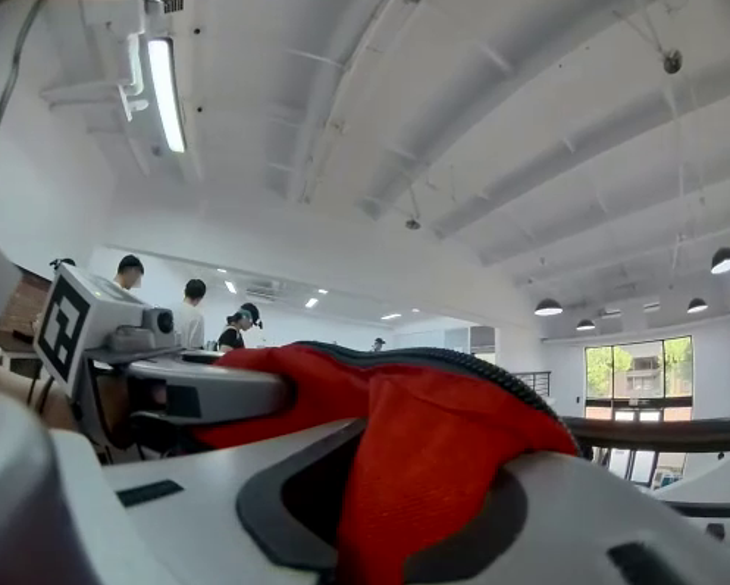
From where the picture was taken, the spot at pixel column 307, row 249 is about 11.9 ft away.
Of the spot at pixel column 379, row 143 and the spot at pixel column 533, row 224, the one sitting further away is the spot at pixel column 533, row 224.
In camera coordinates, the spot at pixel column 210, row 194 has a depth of 10.2 ft.
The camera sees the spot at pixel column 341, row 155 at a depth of 9.8 ft.
